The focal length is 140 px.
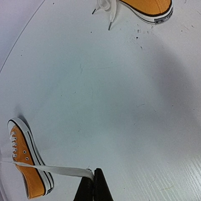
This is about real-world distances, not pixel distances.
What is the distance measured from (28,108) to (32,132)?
0.076 m

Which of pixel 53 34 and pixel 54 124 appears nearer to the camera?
pixel 54 124

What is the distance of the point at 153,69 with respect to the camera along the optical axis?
21.0 centimetres

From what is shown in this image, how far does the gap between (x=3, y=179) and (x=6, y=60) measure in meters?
0.580

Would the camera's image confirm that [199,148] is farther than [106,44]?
No

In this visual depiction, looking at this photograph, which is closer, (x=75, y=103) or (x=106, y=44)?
(x=106, y=44)

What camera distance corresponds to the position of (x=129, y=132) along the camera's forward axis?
0.224 m

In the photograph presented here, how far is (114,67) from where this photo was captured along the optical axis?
248 millimetres

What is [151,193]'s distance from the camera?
191 millimetres

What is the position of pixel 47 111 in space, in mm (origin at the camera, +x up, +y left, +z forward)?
(-27, 131, 339)

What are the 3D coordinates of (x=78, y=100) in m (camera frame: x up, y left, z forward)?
(0.000, 0.044, 0.286)

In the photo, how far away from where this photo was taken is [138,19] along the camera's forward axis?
8.93 inches

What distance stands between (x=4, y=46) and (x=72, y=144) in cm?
57.2

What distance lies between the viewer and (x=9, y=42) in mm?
533

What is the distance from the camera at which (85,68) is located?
28.2 cm

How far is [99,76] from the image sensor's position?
0.264 meters

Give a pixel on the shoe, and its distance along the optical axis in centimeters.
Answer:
[26, 161], 30.3 centimeters

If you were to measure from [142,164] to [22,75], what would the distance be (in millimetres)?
436
